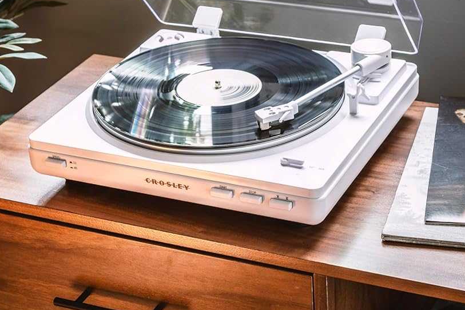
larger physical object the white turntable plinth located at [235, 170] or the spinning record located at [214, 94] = The white turntable plinth
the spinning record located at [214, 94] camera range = 1.6 m
